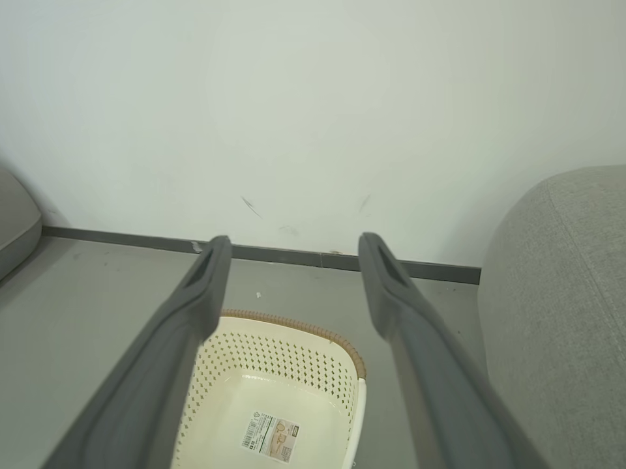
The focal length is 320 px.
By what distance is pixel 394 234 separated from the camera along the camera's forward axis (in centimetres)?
66.6

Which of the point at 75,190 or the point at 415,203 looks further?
the point at 75,190

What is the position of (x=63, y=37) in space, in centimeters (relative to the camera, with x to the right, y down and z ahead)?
(-49.5, -39.5, 57.1)

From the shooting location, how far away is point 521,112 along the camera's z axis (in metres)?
0.474

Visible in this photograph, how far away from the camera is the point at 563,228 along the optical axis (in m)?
0.327

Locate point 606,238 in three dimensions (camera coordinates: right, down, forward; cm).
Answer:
(24.7, 0.3, 29.0)

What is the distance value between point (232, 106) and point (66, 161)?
1.872 ft

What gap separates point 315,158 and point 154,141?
369 mm

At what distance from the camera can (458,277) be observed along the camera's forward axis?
0.693 m

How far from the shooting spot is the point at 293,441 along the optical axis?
49.3cm

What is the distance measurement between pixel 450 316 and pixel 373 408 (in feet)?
0.756

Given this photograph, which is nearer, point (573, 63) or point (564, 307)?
point (564, 307)

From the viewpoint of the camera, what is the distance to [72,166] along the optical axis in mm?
805

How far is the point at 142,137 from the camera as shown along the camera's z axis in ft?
2.228

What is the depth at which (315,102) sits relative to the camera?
53.7 cm

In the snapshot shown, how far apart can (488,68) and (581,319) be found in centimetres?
34.3

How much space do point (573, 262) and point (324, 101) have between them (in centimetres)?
39.7

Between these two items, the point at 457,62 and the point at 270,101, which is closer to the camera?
the point at 457,62

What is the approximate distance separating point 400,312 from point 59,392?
0.790 m

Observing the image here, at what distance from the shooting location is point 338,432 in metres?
0.494

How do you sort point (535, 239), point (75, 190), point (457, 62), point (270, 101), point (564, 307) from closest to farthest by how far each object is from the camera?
point (564, 307)
point (535, 239)
point (457, 62)
point (270, 101)
point (75, 190)

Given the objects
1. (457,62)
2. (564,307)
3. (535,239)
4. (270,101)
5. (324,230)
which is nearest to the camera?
(564,307)

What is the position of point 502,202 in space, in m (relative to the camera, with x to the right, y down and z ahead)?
(0.313, -0.053, 0.567)
